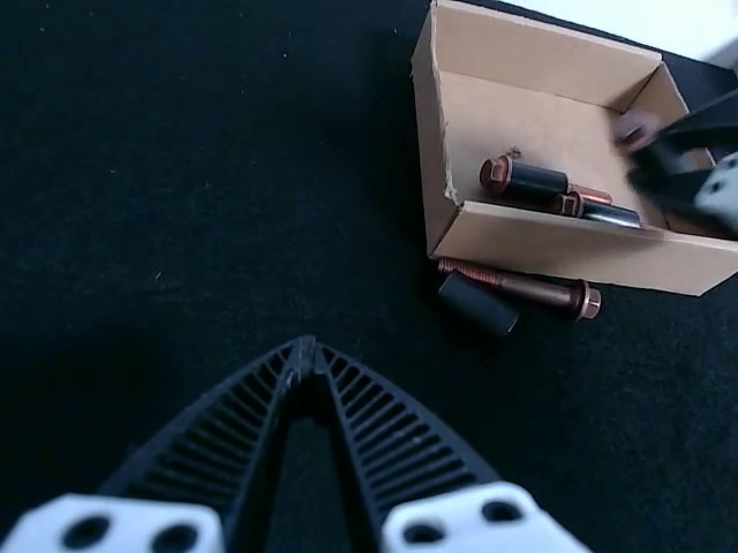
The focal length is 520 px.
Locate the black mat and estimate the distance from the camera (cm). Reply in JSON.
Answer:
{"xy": [174, 173], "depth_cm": 23.0}

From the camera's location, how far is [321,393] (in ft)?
0.388

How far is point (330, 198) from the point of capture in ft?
0.790

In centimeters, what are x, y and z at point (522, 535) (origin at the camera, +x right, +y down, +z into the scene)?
(2.1, 3.5, 7.1)

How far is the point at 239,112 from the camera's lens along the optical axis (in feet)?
0.849

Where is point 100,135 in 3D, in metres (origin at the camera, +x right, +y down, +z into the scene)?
(-0.120, -0.063, 0.233)

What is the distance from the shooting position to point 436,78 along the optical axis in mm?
249

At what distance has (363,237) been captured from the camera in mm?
233

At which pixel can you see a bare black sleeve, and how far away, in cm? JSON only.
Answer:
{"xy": [475, 302], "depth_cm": 21.5}

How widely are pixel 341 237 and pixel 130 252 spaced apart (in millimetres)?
85

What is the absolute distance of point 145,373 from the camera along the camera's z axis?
0.593 ft

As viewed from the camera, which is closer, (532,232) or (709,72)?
(532,232)

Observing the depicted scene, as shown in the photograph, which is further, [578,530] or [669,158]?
[669,158]

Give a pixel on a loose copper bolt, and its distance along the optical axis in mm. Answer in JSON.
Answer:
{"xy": [519, 287], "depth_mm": 228}

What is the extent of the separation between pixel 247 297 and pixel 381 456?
128mm

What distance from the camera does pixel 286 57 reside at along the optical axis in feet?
0.950

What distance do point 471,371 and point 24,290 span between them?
169 millimetres

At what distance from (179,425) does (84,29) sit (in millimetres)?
259

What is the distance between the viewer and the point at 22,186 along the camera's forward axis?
21.0 cm

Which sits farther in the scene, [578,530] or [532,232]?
[532,232]
